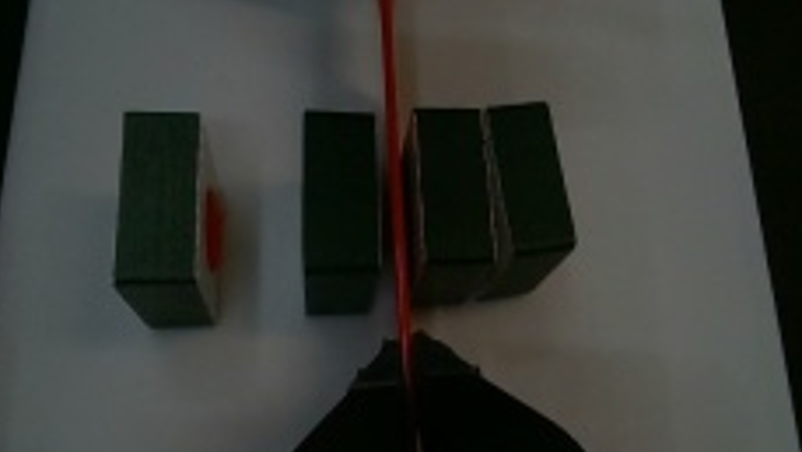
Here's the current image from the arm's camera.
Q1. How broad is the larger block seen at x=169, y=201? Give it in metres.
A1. 0.028

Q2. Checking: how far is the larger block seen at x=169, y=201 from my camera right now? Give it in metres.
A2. 0.134

